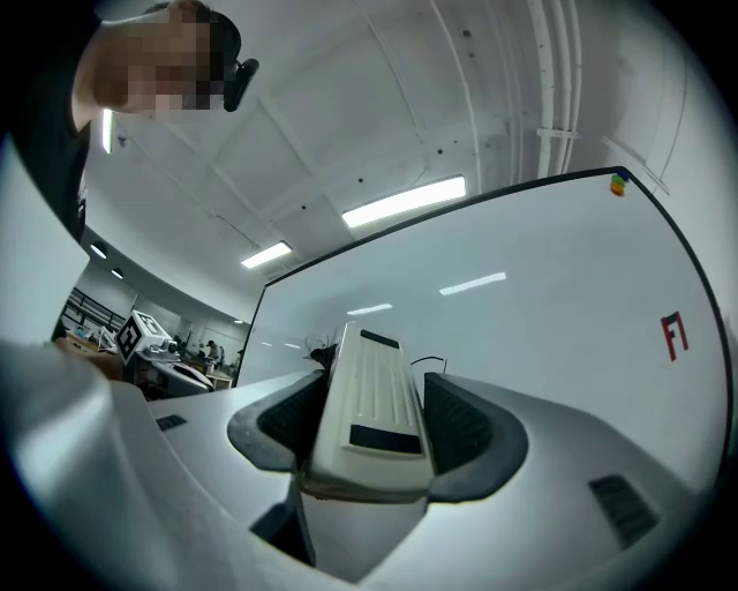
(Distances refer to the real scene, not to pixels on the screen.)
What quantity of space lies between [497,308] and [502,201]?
218 millimetres

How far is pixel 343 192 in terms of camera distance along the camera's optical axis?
241.8 cm

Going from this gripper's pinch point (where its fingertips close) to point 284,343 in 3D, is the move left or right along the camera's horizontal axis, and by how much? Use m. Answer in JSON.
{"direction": "left", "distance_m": 0.234}

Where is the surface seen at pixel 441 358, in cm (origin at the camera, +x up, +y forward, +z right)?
(-9.3, 21.7, 9.3)

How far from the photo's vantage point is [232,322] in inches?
182.72

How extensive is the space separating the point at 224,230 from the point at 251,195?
119.4 cm

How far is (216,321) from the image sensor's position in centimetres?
425.7

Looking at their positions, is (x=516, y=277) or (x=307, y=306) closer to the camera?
(x=516, y=277)

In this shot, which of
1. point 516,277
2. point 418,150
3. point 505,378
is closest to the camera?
point 505,378

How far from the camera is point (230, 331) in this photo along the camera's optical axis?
456.5 cm

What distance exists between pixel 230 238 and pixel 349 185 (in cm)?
289.7

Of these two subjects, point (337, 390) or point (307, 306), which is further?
point (307, 306)

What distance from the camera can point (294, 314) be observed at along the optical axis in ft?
1.528

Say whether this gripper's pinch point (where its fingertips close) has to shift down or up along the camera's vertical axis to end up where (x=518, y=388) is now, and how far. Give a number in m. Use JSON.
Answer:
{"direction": "down", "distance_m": 0.061}

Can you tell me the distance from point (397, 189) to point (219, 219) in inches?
134.93

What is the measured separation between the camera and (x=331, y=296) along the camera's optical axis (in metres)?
0.410

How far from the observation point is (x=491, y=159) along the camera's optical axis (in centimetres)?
166.1

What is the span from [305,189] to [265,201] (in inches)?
32.00

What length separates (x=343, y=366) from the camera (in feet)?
0.275

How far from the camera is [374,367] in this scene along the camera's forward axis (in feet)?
0.297

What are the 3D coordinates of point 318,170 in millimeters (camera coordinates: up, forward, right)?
(1676, 2119, -754)

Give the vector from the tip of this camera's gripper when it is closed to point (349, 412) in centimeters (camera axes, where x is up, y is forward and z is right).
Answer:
(0.2, -4.4, -0.2)

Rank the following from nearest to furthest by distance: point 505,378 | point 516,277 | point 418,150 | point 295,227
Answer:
point 505,378, point 516,277, point 418,150, point 295,227

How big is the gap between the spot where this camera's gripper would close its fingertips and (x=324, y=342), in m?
0.269

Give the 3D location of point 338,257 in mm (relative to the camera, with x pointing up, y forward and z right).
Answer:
(86, 470, -93)

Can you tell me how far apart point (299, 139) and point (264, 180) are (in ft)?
3.048
